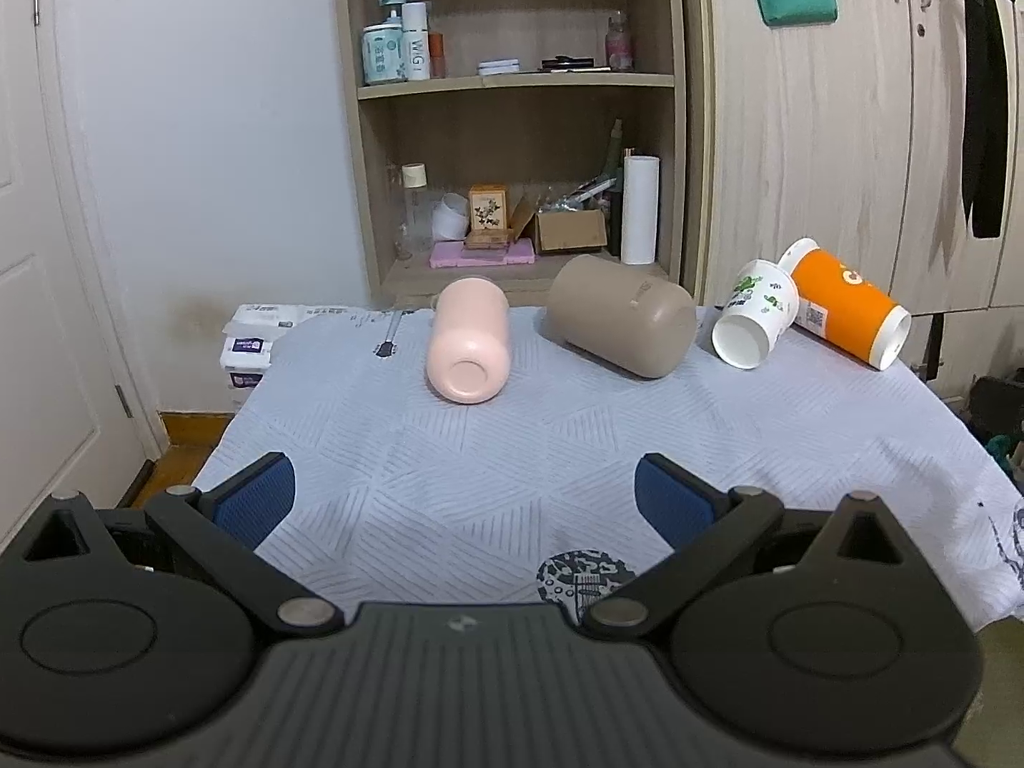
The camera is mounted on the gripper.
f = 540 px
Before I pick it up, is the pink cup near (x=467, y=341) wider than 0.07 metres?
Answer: no
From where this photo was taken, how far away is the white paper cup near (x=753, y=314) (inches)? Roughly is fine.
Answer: I'd say 15 inches.
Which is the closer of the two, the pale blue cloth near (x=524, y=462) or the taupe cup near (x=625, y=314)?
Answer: The pale blue cloth, by the look of it.
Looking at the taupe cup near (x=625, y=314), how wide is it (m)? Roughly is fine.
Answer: I'd say 0.08 metres.
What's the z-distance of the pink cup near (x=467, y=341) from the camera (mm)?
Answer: Looks like 364 millimetres.
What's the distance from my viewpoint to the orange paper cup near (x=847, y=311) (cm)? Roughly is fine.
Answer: Roughly 38 centimetres from the viewpoint.
